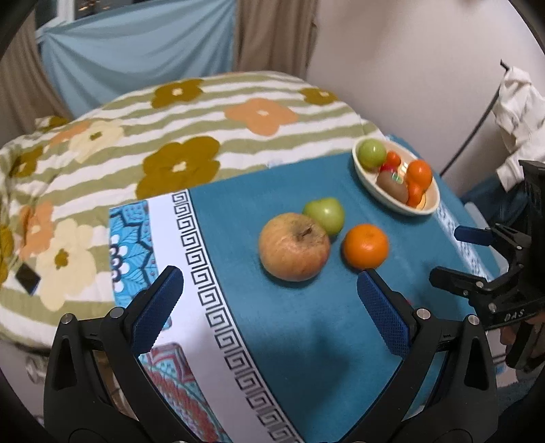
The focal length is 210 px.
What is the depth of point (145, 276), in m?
0.201
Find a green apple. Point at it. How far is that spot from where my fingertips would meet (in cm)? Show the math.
Where the fingertips would meet: pixel (270, 264), depth ≈ 13.1 cm
Green apple: pixel (326, 211), depth ≈ 23.3 cm
Ahead = object depth - fingertip depth = 23.3 - 13.1 = 10.2 cm
Right of the fingertips ≈ 6.3 cm
Down from the fingertips ≈ -3.2 cm
Straight-line distance = sqrt(ahead^2 + right^2 + down^2) = sqrt(10.2^2 + 6.3^2 + (-3.2)^2) = 12.4 cm
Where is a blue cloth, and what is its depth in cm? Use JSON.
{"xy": [154, 54], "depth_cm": 88.6}
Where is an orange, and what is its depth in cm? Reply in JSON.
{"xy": [366, 246], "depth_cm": 21.6}
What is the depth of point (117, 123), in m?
0.659
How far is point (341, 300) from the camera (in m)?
0.217
